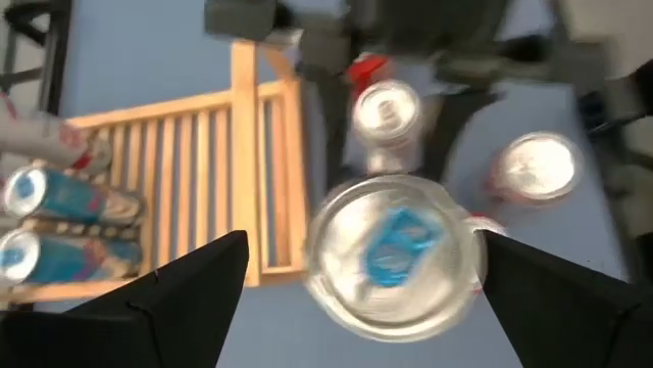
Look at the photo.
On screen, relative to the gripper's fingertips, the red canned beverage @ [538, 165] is higher.
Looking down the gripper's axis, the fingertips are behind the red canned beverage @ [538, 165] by 6.7 in.
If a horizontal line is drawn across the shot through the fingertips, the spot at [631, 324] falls below it.
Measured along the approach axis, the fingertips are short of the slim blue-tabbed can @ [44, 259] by 6.5 in.
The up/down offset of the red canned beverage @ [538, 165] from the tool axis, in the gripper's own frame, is 0.8 in down.
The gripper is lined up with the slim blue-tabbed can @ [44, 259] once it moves 10.8 in to the left and 4.4 in down.
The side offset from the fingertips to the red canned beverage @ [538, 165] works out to 6.5 in to the right.
